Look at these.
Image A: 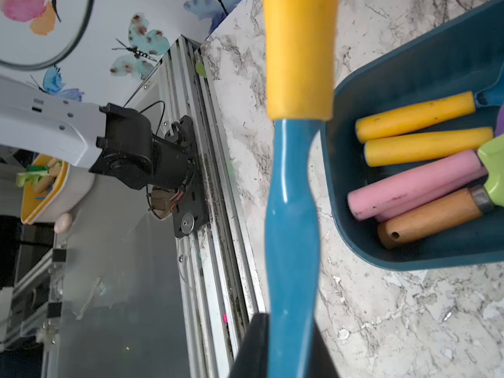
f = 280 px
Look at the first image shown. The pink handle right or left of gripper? right
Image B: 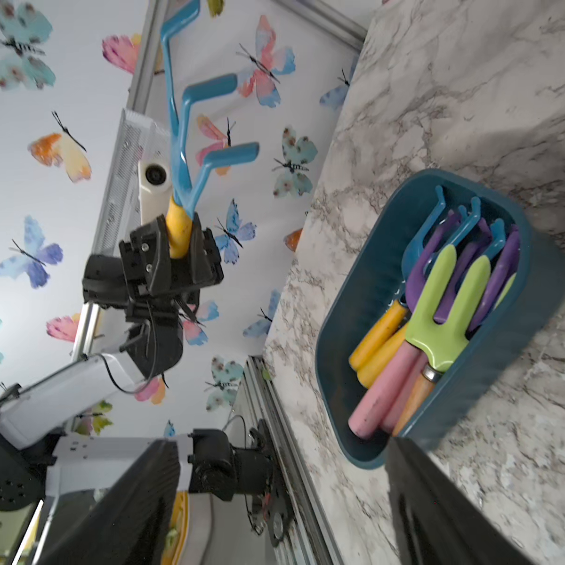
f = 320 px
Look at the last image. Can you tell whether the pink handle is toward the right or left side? right
